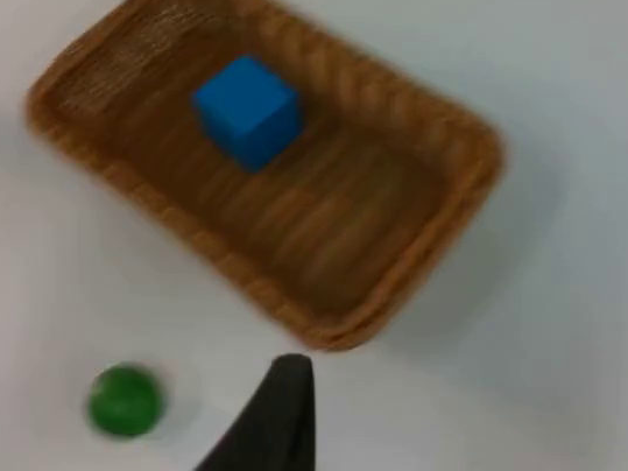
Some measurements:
Measuring horizontal pixel position from the image's left edge, is the green ball farther from that edge than the blue cube at (248, 110)?
(1) yes (2) no
Answer: 2
From one position equally far from both, which of the basket weave or the blue cube at (248, 110) would only fit entirely in the frame at a wider zoom?
(1) the blue cube (2) the basket weave
Answer: 2
Someone meant to say 'the left one' of the blue cube at (248, 110) and the green ball, as the camera sees them, but said 'the right one' by mistake. Which did they intend, the blue cube at (248, 110) or the green ball?
(1) the green ball (2) the blue cube
Answer: 1
